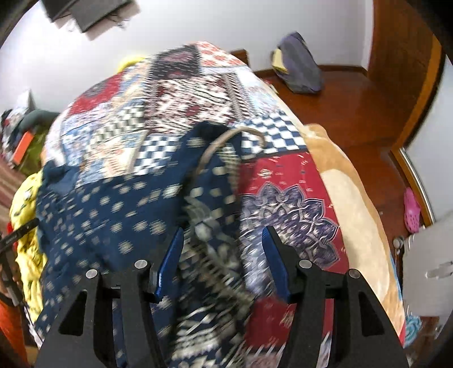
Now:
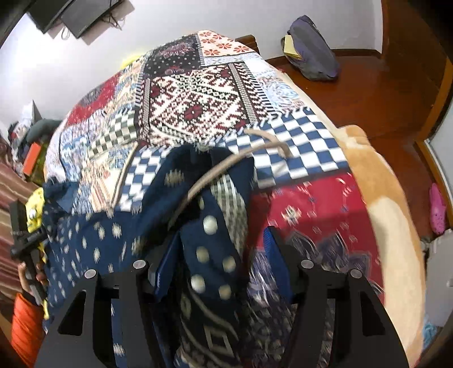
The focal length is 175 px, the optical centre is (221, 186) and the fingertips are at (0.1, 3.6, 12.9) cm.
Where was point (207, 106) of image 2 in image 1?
[204, 107]
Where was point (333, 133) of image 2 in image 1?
[298, 128]
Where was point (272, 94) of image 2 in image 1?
[256, 100]
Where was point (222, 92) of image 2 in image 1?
[217, 97]
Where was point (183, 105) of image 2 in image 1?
[184, 105]
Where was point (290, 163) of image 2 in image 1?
[265, 145]
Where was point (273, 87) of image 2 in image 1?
[258, 95]
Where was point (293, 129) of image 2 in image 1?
[269, 125]
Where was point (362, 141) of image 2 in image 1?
[321, 135]
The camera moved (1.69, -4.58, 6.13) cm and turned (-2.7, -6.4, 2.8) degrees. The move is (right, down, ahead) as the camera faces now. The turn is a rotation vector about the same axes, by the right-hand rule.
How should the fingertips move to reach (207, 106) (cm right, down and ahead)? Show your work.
Same point in image 1: (204, 107)
Lens distortion: too large to triangulate
Estimated depth ≈ 26.4 cm
Right of the camera ≈ -2.1 cm
Down from the camera ≈ -13.2 cm
From the fingertips = (right, down, depth) − fingertips = (-2.1, -13.2, 26.4) − (0.1, 3.6, 12.9) = (-2.2, -16.8, 13.5) cm
Would closing now pinch that exact spot? no
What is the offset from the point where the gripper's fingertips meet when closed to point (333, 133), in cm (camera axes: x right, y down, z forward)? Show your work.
Same point in image 1: (298, 128)
Lens distortion: large, but it has little effect on this depth
Corrected for the turn = (298, 128) rotated by (2.7, 6.4, -2.8) degrees = (321, 110)
Parallax in y = 110 − 133 = -23 px
Pixels from centre = 110 − 186 = -76 px
Depth = (focal length × move down − pixels from centre × move ahead) ÷ parallax = (175 × (-4.58) − (-76) × 6.13) ÷ (-23) = (-801.5 − (-465.88)) ÷ (-23) = -335.62 ÷ (-23) = 14.6 cm
Right of the camera ≈ 11.5 cm
Down from the camera ≈ -5.4 cm
From the fingertips = (right, down, depth) − fingertips = (11.5, -5.4, 14.6) − (0.1, 3.6, 12.9) = (11.4, -9.0, 1.7) cm
Would closing now pinch that exact spot? no
